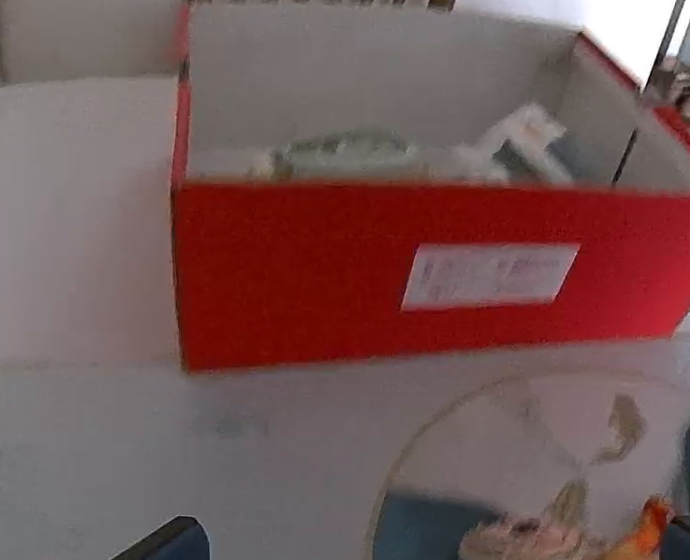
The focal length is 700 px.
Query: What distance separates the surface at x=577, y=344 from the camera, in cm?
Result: Around 36.9 centimeters
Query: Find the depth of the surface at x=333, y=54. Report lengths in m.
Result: Around 0.446 meters
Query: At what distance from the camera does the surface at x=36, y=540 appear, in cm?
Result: Around 25.2 centimeters
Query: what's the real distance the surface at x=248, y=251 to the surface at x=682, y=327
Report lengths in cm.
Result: Around 27.2 centimeters
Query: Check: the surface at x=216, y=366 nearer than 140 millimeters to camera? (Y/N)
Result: N
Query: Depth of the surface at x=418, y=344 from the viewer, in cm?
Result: Around 34.3 centimeters
